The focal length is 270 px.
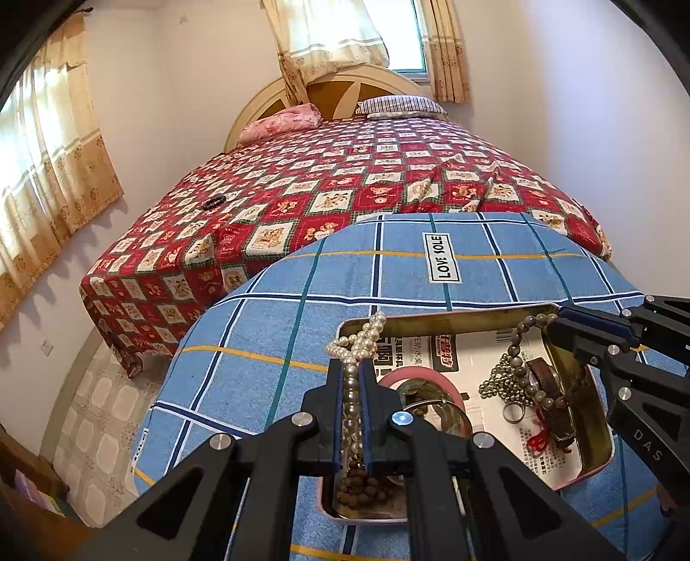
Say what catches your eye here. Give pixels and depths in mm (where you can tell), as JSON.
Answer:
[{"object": "pearl necklace", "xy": [361, 340]}, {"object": "silver ball chain", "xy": [495, 380]}, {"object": "open metal tin", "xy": [601, 464]}, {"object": "ring", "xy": [512, 411]}, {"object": "blue plaid cloth", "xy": [276, 327], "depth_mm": 267}]

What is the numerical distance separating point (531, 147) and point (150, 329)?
2607 millimetres

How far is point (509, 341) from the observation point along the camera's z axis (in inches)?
8.40

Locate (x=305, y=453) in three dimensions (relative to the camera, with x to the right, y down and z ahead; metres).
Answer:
(-0.013, 0.047, 0.069)

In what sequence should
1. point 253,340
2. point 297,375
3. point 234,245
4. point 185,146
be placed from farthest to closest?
1. point 185,146
2. point 234,245
3. point 253,340
4. point 297,375

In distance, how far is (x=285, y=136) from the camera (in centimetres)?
153.3

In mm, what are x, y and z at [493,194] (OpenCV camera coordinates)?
(282, -197, 427)

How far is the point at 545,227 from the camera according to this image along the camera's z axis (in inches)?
12.32

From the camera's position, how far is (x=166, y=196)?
104.9cm

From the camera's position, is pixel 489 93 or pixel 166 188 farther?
pixel 166 188

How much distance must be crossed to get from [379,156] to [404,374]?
76.4cm

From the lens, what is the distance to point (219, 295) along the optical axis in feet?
1.775

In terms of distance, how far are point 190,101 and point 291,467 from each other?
2865 mm

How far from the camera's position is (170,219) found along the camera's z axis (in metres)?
0.703

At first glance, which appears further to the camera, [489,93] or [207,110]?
[207,110]

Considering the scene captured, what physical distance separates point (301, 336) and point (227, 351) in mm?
80

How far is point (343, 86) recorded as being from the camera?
5.356 ft

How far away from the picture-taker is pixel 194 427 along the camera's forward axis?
0.615ft
